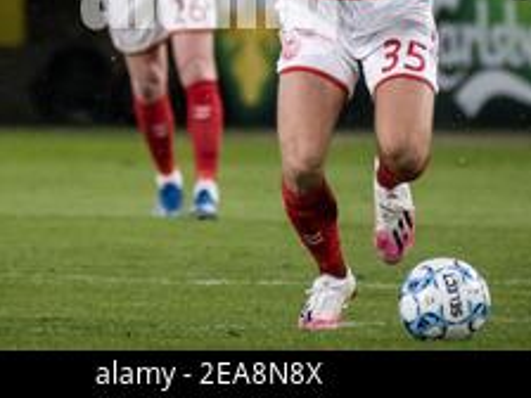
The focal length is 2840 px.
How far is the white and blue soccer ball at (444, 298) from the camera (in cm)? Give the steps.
Endpoints: (398, 299), (491, 299)
True span ≈ 28.4 cm
Apparent span = 491 − 398 = 93 px
Distance = focal length × true span ÷ apparent span = 2840 × 28.4 ÷ 93 = 867.3 cm
